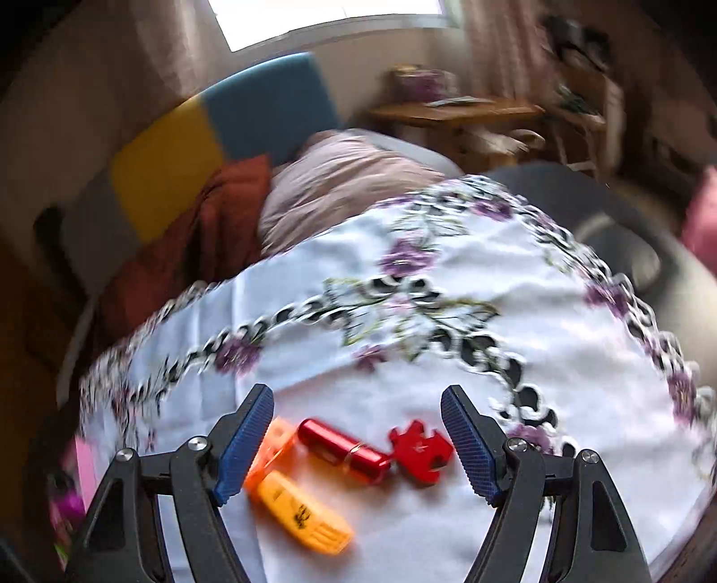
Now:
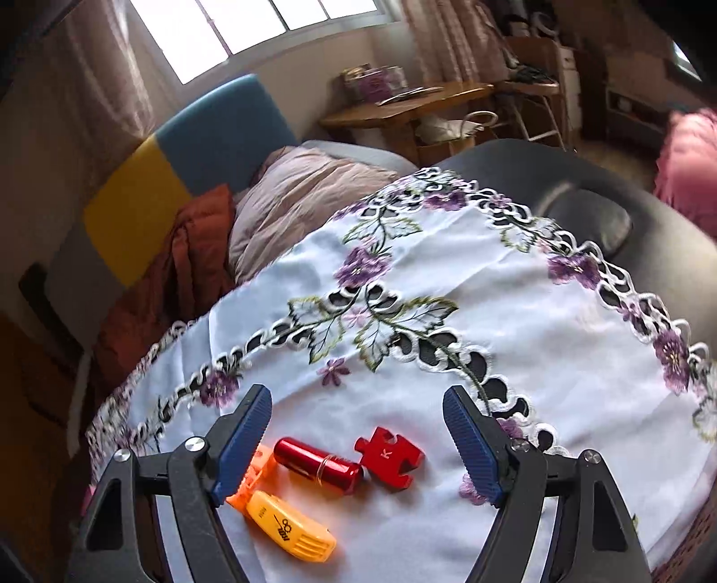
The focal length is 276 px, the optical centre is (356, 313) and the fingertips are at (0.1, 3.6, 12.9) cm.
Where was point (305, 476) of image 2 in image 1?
[329, 462]
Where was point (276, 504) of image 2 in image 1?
[293, 489]
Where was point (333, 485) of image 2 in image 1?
[360, 474]
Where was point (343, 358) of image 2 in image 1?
[381, 345]
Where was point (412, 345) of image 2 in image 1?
[451, 342]
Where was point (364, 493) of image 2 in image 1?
[390, 486]
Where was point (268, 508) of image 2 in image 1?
[283, 492]
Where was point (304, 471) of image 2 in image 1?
[331, 456]
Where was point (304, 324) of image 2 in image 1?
[341, 305]
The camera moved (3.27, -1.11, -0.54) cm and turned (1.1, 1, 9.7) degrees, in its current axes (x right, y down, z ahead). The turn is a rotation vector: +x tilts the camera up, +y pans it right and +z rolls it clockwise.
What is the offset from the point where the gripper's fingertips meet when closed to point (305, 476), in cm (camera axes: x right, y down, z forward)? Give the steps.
In image 1: (329, 462)
Lens distortion: too large to triangulate
Depth by eye ≈ 16.9 cm
Right of the camera ≈ -3.6 cm
Down from the camera ≈ 11.5 cm
From the fingertips = (right, down, depth) - fingertips = (-3.6, 11.5, 16.9) - (0.1, 3.6, 12.9) = (-3.7, 7.9, 4.0) cm
Between the fingers? no
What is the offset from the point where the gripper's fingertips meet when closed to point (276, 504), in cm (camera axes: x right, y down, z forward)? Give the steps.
In image 1: (293, 489)
Lens distortion: too large to triangulate
Depth by eye ≈ 15.2 cm
Right of the camera ≈ -5.6 cm
Down from the camera ≈ 13.2 cm
From the fingertips = (right, down, depth) - fingertips = (-5.6, 13.2, 15.2) - (0.1, 3.6, 12.9) = (-5.7, 9.6, 2.3) cm
Between the fingers? no
